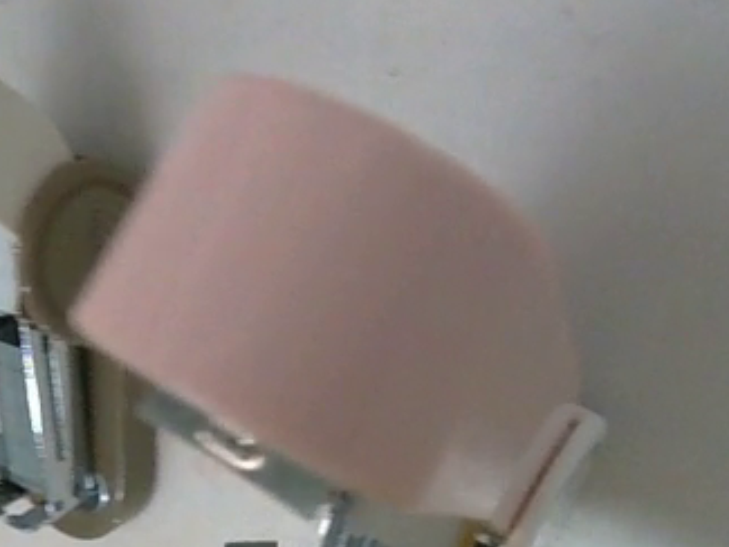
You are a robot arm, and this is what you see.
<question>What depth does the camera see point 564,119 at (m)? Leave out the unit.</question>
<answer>0.101</answer>
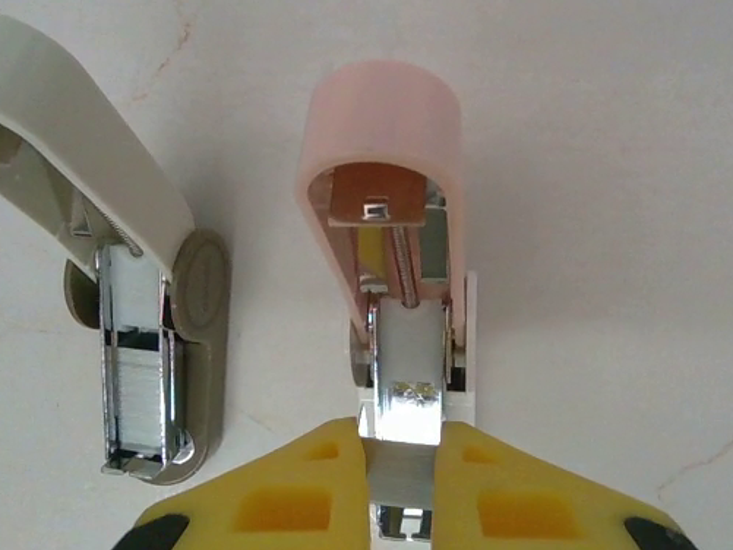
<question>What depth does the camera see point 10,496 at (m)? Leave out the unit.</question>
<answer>0.167</answer>
